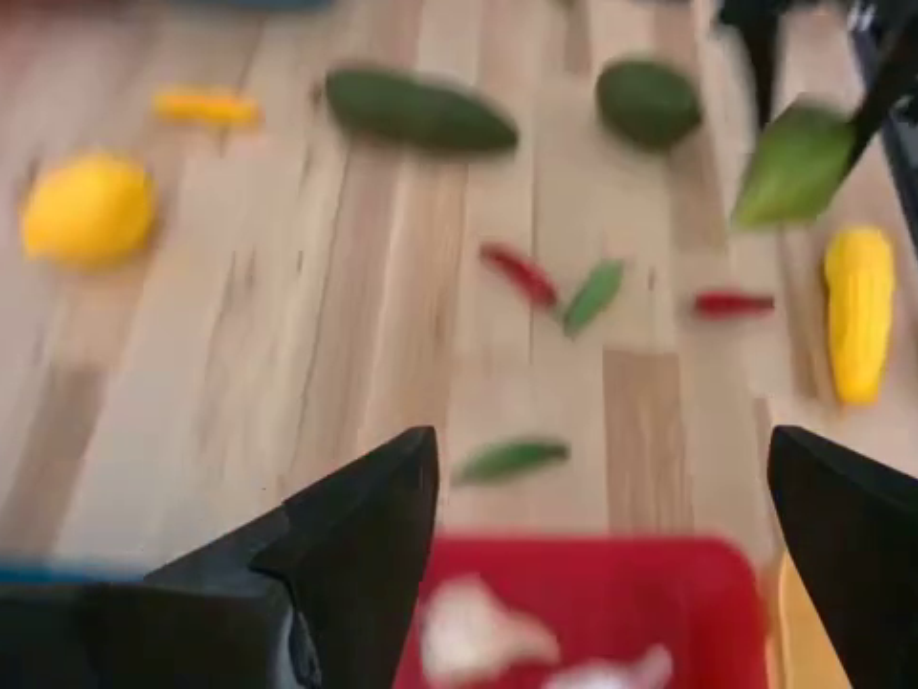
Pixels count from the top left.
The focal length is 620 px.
Fingertips: closer than 200 mm to the lemon? True or false? false
How far is the small yellow chilli near column 207, row 106 in front of your fingers, counting only the gripper's forward direction? ~326 mm
Determine, in the wrist camera frame, whether the TCP must shift up or down to point straight at the small yellow chilli near column 207, row 106. up
What direction, left or right, puts the gripper in line with the small yellow chilli near column 207, row 106? left
